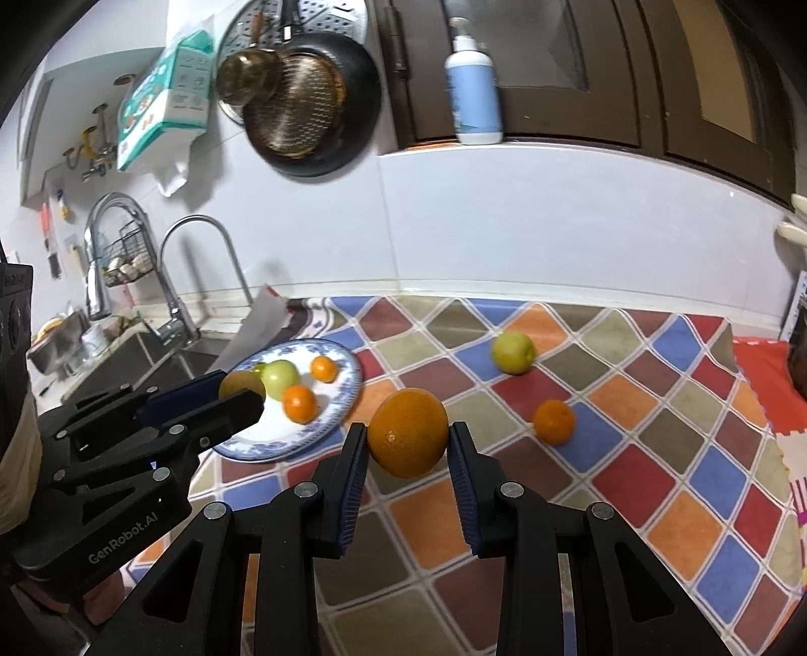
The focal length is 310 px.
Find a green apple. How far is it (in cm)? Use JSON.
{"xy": [511, 351], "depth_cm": 31.9}
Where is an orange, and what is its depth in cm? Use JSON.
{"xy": [407, 431], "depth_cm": 10.7}
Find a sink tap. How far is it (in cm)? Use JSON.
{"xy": [180, 324], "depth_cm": 54.2}
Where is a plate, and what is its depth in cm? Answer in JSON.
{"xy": [276, 436], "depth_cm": 30.0}
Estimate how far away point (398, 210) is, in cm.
39.0
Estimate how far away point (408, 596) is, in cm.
16.5
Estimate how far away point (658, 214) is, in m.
0.27
